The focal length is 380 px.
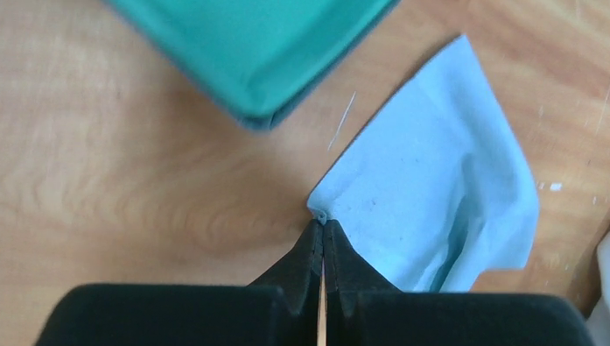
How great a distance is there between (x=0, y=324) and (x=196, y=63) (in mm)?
107

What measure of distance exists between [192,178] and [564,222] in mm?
201

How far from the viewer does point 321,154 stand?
0.141m

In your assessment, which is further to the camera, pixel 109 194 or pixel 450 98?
pixel 450 98

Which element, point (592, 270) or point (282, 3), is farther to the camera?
point (592, 270)

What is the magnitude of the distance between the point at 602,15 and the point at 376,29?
0.113 m

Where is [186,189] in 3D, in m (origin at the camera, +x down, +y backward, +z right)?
(0.006, -0.130, -0.040)

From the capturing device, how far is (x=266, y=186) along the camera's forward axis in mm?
139

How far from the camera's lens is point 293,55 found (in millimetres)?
119

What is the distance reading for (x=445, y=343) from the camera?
3.0cm

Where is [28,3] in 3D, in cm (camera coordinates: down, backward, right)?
(-4.3, -10.0, -7.0)

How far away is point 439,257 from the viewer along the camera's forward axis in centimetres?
18.0

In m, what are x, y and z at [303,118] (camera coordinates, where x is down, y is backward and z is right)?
(-0.019, -0.134, 0.000)

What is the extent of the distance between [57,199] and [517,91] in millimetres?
179

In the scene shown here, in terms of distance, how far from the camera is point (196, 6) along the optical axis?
110 mm

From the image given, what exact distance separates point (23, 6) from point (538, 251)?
0.246 meters

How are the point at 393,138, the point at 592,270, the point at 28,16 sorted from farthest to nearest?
the point at 592,270
the point at 393,138
the point at 28,16

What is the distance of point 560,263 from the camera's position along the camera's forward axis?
217mm

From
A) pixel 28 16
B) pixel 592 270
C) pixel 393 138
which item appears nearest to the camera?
pixel 28 16

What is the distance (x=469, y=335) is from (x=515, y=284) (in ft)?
0.705

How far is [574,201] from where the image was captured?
200 mm

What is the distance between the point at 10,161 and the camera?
0.365 ft

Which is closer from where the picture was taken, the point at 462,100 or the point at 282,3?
the point at 282,3
